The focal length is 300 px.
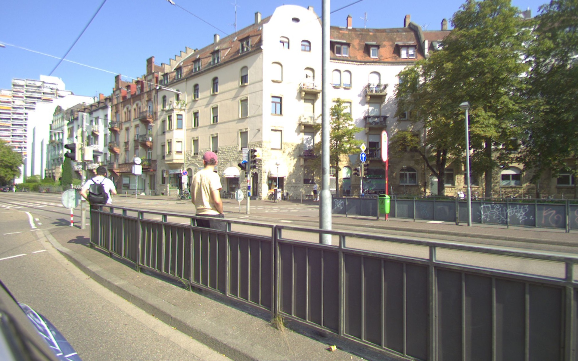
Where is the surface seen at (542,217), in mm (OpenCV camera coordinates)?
(7747, 1121, 9037)

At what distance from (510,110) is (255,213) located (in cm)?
1686

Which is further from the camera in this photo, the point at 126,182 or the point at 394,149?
the point at 126,182

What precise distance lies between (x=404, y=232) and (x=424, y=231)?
576 millimetres

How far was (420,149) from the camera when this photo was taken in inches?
1156

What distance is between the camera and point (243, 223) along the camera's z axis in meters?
12.3

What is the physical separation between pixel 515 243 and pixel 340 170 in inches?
823

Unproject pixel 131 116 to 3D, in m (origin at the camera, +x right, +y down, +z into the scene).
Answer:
(-25.12, -10.07, 49.15)

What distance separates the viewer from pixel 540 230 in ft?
30.8

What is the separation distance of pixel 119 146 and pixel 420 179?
4743 centimetres

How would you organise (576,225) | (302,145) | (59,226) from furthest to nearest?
(302,145)
(59,226)
(576,225)

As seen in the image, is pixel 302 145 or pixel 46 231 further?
pixel 302 145

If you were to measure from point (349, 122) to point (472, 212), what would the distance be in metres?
24.2

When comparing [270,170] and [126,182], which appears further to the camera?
[126,182]

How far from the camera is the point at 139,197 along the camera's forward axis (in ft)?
133

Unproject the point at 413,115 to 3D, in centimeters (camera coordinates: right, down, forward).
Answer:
(1218, -590, 2835)

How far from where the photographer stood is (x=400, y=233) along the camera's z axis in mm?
9573

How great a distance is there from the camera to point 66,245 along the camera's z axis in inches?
293

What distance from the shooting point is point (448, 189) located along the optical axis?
32733 mm

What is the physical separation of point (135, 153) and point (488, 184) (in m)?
47.3

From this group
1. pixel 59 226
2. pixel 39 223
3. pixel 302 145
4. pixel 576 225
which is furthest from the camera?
pixel 302 145

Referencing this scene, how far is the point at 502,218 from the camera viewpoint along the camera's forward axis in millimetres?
9651

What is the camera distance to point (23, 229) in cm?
1064
